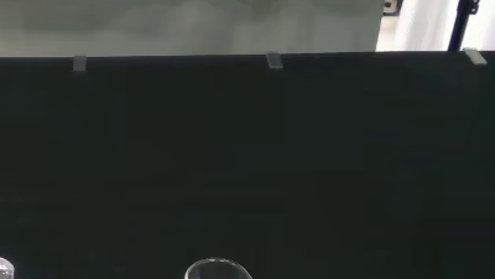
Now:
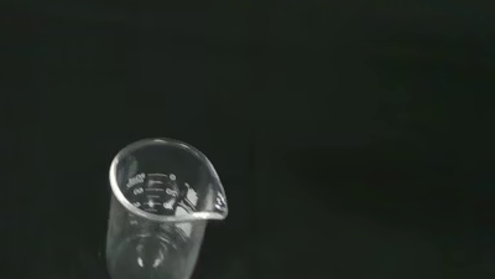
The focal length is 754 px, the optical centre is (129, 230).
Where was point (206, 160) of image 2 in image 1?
[240, 267]
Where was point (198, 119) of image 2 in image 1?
[224, 251]
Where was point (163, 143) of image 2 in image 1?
[214, 260]
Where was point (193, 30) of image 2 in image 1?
[208, 196]
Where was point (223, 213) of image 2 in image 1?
out of view
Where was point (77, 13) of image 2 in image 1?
[129, 195]
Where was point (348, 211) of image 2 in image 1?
out of view
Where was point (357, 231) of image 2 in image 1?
out of view
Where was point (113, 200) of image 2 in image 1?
out of view
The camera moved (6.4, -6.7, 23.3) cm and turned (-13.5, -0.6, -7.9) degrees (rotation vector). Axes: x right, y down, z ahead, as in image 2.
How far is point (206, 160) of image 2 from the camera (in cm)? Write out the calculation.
Match in image 1: (240, 267)
Lens distortion: small
Without the rotation = (240, 267) rotated by (13.5, 0.6, 7.9) degrees = (256, 104)
Disparity in y = 104 - 160 = -56 px
Pixels from centre = 104 - 230 = -126 px
Depth = (focal length * move down - pixels from centre * move ahead) / disparity = (754 * (-6.7) - (-126) * 23.3) / (-56) = (-5051.8 - (-2935.8)) / (-56) = -2116 / (-56) = 37.8 cm
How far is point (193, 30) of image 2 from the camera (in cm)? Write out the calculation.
Match in image 1: (208, 196)
Lens distortion: small
Without the rotation = (208, 196) rotated by (13.5, 0.6, 7.9) degrees = (236, 26)
Disparity in x = 236 - 193 = 43 px
Pixels from centre = 236 - 129 = 107 px
Depth = (focal length * move right - pixels from centre * move ahead) / disparity = (754 * 6.4 - 107 * 23.3) / 43 = (4825.6 - 2493.1) / 43 = 2332.5 / 43 = 54.2 cm
